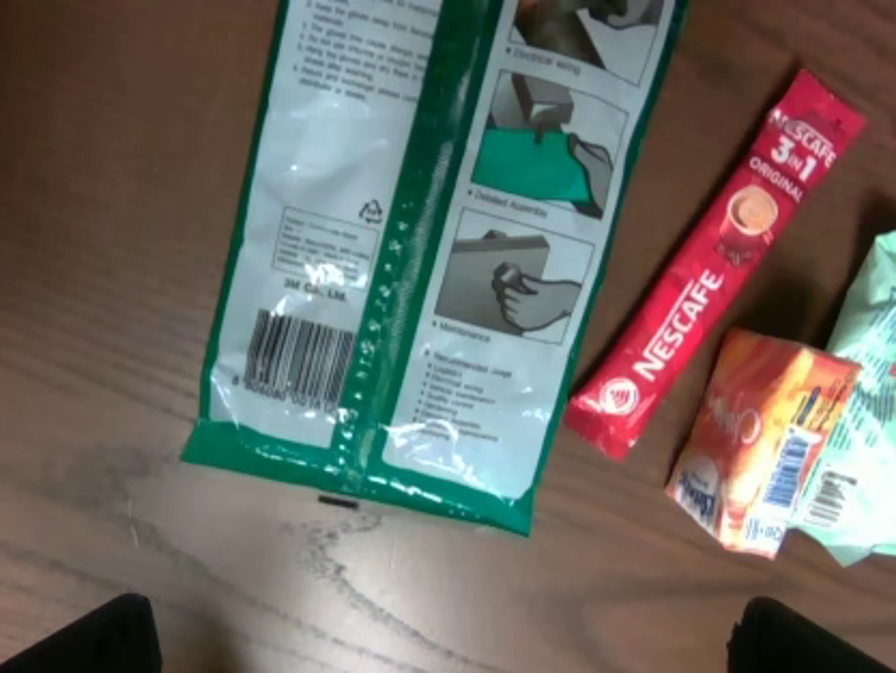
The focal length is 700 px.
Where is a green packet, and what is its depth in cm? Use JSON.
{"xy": [456, 115], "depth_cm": 23.8}
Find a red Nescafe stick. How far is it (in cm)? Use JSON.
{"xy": [813, 125], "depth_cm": 25.2}
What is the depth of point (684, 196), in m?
0.26
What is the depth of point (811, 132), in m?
0.25
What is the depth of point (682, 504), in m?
0.27
